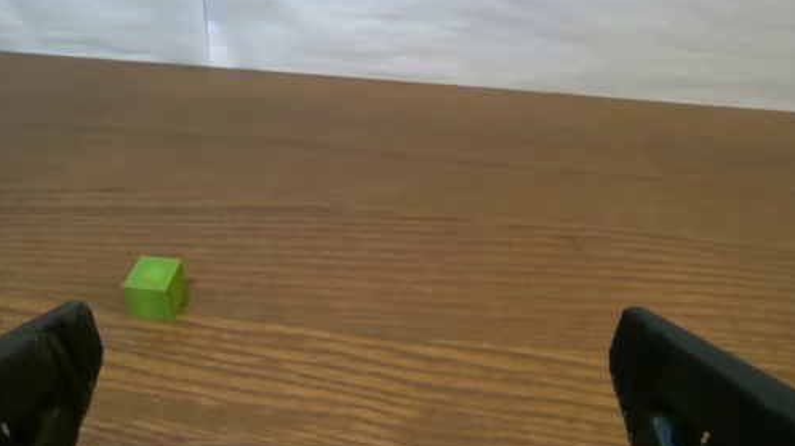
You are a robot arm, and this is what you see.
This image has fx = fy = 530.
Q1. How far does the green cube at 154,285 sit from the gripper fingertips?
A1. Distance is 0.235 m.

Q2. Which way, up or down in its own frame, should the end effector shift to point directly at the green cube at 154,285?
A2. Move down.

